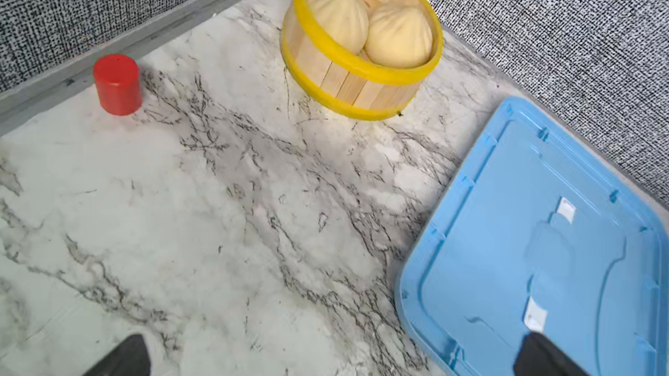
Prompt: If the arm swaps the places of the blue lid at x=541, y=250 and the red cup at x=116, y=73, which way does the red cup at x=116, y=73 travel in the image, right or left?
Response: right

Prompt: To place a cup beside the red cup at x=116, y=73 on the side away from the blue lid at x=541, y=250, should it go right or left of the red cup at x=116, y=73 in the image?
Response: left

